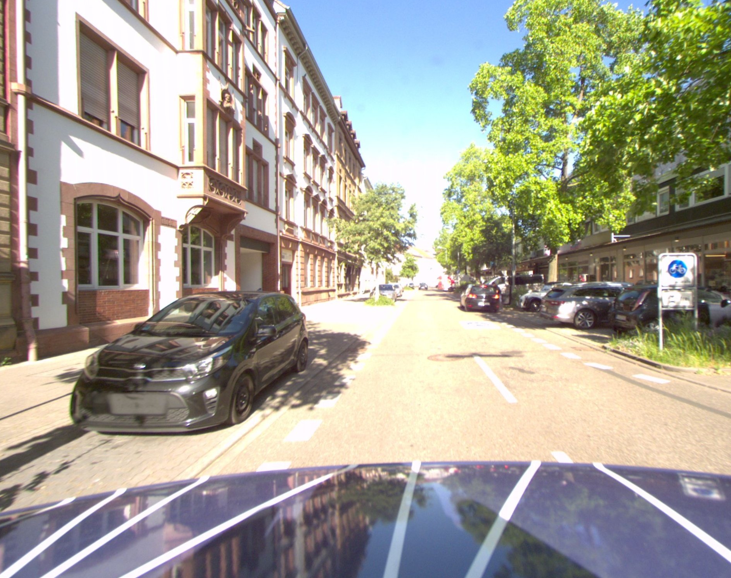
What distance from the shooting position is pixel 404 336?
36.1 feet

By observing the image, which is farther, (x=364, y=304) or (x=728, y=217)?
(x=364, y=304)

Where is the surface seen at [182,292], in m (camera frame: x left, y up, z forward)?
(5.72, -0.11, 12.38)

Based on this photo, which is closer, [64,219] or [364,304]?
[64,219]

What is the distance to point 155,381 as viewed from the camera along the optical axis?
12.5 feet

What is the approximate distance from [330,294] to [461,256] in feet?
91.0

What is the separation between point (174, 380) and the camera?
388cm

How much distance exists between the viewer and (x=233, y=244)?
50.1 ft

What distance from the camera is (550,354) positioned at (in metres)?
7.61

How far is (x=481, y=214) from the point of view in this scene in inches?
1743

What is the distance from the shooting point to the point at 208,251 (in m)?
14.2

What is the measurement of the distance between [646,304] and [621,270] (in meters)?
17.2

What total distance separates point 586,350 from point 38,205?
12457 mm

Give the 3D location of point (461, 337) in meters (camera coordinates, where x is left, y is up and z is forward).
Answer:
(-2.91, -1.44, 10.17)

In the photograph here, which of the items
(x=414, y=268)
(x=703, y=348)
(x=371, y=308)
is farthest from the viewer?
(x=414, y=268)

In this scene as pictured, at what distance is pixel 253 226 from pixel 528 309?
1415cm

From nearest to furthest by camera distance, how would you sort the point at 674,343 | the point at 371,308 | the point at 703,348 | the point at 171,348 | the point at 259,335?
the point at 171,348 < the point at 259,335 < the point at 703,348 < the point at 674,343 < the point at 371,308

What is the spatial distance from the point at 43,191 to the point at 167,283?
3911mm

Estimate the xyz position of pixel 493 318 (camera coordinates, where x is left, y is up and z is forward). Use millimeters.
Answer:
(-5929, -1328, 15457)

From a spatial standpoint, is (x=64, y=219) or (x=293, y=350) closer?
(x=293, y=350)

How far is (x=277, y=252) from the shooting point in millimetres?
19391

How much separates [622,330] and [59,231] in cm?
1350

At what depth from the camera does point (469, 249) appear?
41.7 m
